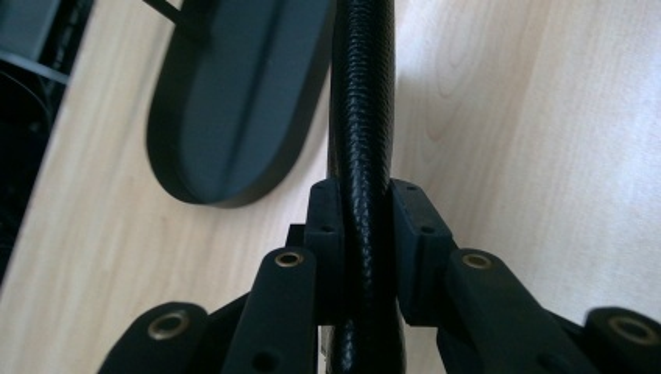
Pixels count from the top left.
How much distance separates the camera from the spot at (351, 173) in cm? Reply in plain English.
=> The spot at (351, 173) appears at a camera distance of 10.5 cm.
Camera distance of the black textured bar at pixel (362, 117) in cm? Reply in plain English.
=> The black textured bar at pixel (362, 117) has a depth from the camera of 11.1 cm.
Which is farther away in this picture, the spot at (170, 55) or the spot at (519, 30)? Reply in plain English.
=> Comparing the spot at (519, 30) and the spot at (170, 55), the more distant object is the spot at (170, 55).
